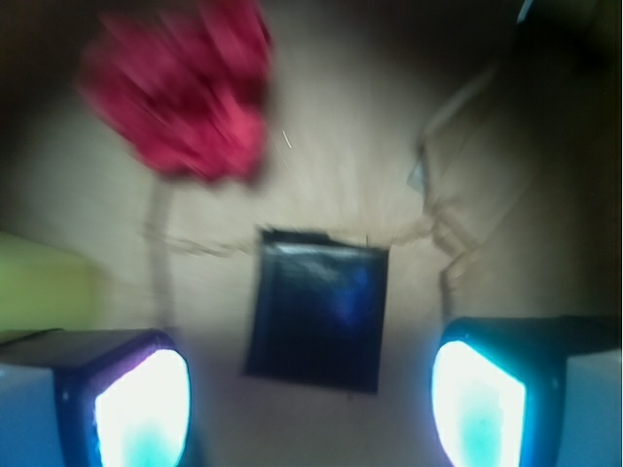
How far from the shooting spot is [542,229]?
0.12m

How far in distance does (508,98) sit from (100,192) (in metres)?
0.16

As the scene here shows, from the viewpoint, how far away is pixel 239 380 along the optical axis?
0.374 feet

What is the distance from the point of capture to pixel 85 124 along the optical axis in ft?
0.39

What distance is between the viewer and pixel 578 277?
0.12 metres

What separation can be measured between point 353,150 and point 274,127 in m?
0.03

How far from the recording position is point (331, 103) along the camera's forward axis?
0.396 feet

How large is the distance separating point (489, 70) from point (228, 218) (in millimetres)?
118

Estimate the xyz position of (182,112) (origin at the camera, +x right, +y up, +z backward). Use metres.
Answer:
(-0.034, 0.037, -0.093)

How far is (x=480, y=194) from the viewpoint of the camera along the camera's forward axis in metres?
0.12

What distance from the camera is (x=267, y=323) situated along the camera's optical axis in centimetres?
10.1

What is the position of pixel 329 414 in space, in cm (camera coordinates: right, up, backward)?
(1.2, -6.4, -11.4)

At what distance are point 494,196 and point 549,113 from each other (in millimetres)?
44

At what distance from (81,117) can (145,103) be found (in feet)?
0.17

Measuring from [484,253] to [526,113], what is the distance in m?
0.06

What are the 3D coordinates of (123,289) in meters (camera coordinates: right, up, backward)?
(-0.063, -0.019, -0.116)

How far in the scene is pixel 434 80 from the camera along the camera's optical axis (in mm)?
121

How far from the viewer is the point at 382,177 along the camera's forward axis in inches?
4.69
